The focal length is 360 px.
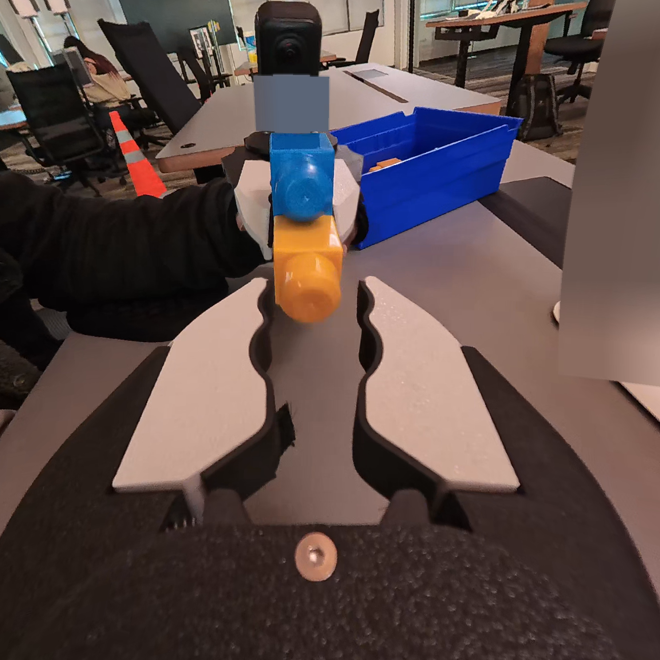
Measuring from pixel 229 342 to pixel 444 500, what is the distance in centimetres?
6.1

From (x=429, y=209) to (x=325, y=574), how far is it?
502 millimetres

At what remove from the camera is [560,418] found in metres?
0.266

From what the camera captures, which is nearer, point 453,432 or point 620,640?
point 620,640

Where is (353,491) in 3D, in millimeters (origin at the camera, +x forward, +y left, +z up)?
(243, -15, -104)

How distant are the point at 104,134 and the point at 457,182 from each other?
12.539 ft

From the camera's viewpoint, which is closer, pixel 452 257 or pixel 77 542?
pixel 77 542

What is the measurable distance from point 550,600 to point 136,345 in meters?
0.398

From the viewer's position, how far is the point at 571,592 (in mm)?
53

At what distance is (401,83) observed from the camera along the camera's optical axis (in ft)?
3.527

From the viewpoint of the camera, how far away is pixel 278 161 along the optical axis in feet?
0.531

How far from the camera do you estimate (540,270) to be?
1.296ft

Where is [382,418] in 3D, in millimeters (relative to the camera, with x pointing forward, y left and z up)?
(76, -11, -18)

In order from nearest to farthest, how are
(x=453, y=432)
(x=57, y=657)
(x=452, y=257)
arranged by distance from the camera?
1. (x=57, y=657)
2. (x=453, y=432)
3. (x=452, y=257)

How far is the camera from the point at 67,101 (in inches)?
104.69

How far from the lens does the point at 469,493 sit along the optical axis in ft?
0.212

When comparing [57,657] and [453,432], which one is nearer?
[57,657]

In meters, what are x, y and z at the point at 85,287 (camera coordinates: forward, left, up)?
(0.370, 0.261, 0.047)

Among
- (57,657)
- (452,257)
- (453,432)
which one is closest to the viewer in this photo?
(57,657)

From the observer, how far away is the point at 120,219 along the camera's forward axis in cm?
36.0

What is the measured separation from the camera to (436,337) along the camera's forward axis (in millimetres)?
98

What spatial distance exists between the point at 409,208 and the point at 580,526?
1.492ft

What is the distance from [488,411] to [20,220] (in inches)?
17.66
